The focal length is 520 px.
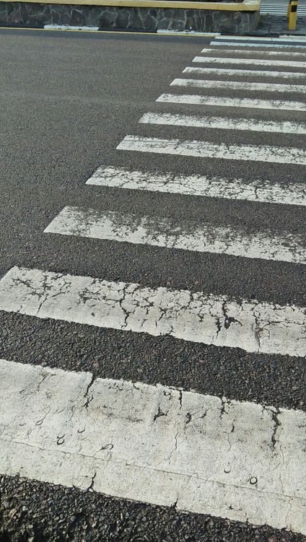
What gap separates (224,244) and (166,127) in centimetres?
298

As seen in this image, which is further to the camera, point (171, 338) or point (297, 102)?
point (297, 102)

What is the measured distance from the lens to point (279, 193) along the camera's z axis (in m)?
5.00

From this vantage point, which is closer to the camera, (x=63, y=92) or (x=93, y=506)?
(x=93, y=506)

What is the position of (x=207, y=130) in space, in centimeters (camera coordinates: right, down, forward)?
(69, -178, 658)

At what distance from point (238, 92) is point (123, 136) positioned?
2663mm

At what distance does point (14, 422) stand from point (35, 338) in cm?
66

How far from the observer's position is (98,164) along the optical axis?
560 centimetres

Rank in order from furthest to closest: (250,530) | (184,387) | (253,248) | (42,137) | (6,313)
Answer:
(42,137) > (253,248) > (6,313) > (184,387) > (250,530)

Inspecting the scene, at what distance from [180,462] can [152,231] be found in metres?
2.31

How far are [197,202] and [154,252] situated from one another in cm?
100

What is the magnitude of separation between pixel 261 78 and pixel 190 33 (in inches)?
209

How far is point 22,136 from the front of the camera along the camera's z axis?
6445 mm

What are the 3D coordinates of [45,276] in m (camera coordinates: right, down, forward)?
(-0.78, 0.04, 3.76)

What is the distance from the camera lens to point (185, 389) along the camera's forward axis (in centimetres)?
282

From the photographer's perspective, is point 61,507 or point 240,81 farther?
point 240,81

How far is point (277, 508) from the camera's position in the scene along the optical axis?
7.29 feet

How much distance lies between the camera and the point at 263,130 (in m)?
6.58

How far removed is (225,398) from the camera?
276 centimetres

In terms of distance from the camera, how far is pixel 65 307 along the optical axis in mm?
3442

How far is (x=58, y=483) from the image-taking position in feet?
7.62

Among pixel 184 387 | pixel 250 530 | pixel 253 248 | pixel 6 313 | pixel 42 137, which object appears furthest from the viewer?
pixel 42 137

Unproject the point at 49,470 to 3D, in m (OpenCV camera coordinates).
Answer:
(-0.48, 0.93, 2.38)
